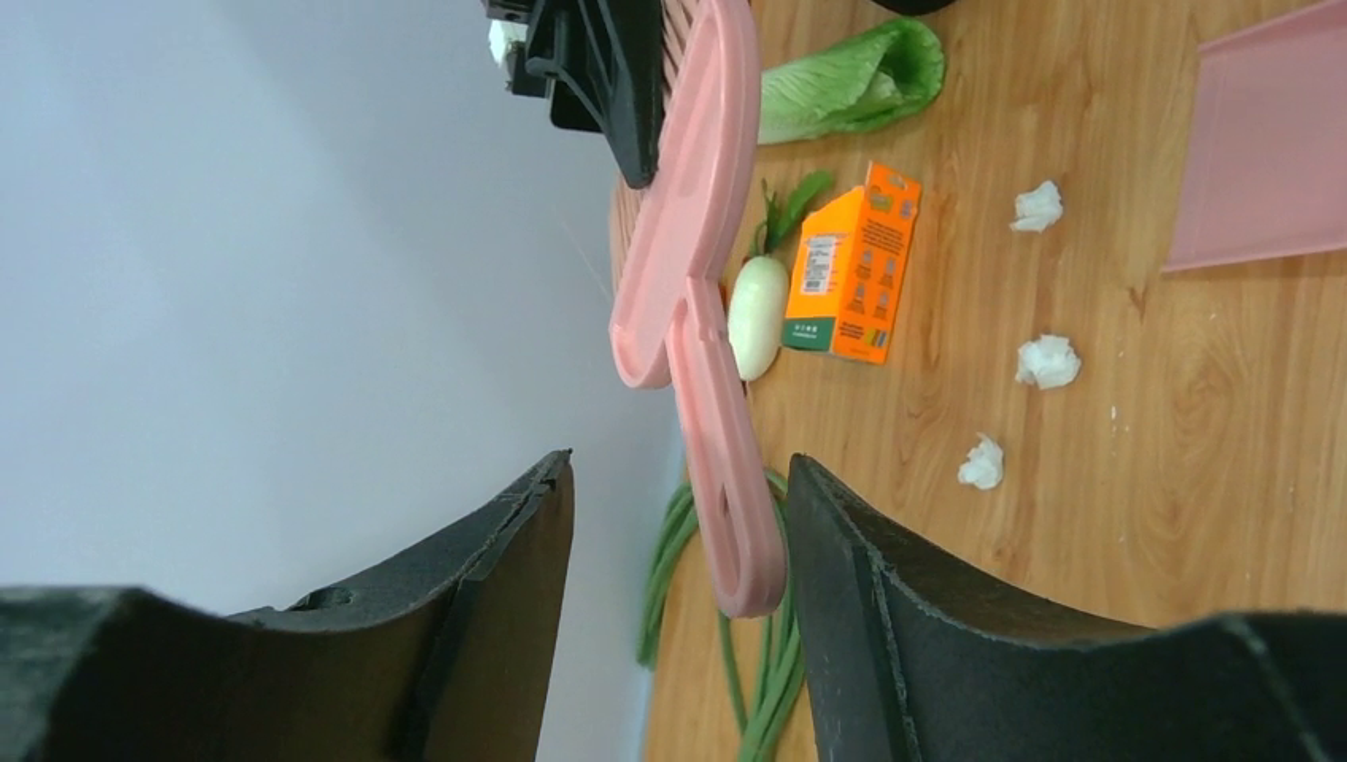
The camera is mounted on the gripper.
### If the robot turns its camera a little to the right, does the pink dustpan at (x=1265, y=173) move toward the middle of the view?
yes

### From the camera's own point of view, is the pink dustpan toward its left or right?
right

